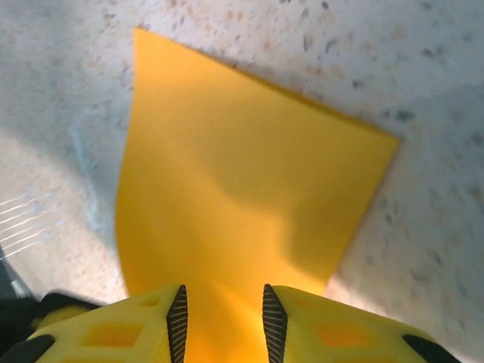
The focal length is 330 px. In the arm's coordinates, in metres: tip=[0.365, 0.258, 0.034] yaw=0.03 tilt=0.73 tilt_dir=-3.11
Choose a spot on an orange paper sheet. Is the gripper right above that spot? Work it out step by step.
Orange paper sheet: at (248, 184)
Going straight down, the gripper lands at: (274, 257)
Gap right in the picture ≈ -0.011 m
Gap up in the picture ≈ 0.023 m
Picture right, in the arm's axes = (cos(yaw), sin(yaw)) = (cos(0.03), sin(0.03)) = (1.000, 0.030)
Picture up, in the arm's axes = (-sin(yaw), cos(yaw)) = (-0.030, 1.000)
Move = gap right × picture right + gap up × picture up = -0.011 × (1.000, 0.030) + 0.023 × (-0.030, 1.000) = (-0.012, 0.023) m
Target = tip + move = (0.365, 0.258) + (-0.012, 0.023) = (0.353, 0.281) m
Length of the move = √((-0.012)² + 0.023²) = 0.026 m
Lined up (within 0.02 m)? 0.026 ≥ 0.02, so no
